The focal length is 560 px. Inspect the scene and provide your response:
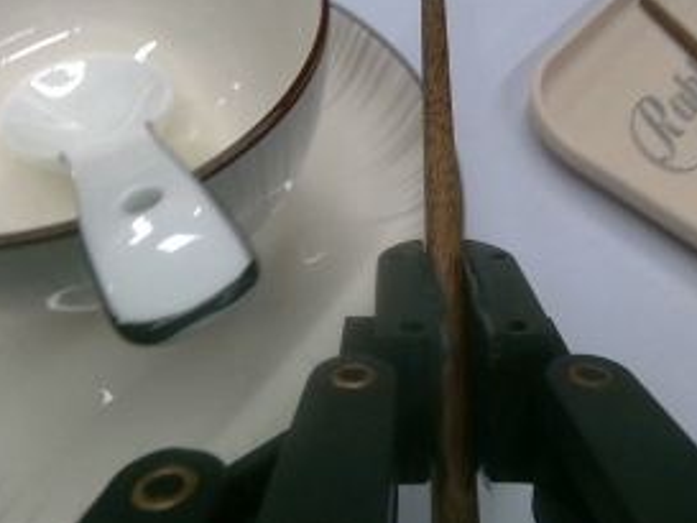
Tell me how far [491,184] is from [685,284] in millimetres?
70

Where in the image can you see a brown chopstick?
(435, 139)

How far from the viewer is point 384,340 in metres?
0.076

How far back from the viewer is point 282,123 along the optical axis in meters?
0.100

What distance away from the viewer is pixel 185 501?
0.055m

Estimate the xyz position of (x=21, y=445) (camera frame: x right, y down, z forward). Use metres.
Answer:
(-0.074, 0.042, 0.132)

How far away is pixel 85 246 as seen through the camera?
71mm

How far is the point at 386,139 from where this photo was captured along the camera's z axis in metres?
0.170

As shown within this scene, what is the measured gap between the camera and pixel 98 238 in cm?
7.1

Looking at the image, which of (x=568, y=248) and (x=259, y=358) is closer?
(x=259, y=358)

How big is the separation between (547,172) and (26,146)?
0.513 ft

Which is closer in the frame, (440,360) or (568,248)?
(440,360)

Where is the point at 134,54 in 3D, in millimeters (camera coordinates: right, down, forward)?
(-58, -56, 154)

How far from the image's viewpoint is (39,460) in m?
0.131

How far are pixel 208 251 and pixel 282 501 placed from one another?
0.099 ft

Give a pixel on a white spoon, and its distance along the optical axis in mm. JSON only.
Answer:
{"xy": [136, 195], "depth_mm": 75}

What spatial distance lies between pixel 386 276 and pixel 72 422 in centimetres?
9.0

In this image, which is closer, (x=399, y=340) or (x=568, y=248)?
(x=399, y=340)

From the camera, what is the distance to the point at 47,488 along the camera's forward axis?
0.128 m

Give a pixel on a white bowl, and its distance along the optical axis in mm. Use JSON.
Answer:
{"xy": [39, 24], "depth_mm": 148}

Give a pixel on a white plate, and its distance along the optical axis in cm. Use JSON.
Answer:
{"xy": [343, 202], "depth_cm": 16.9}
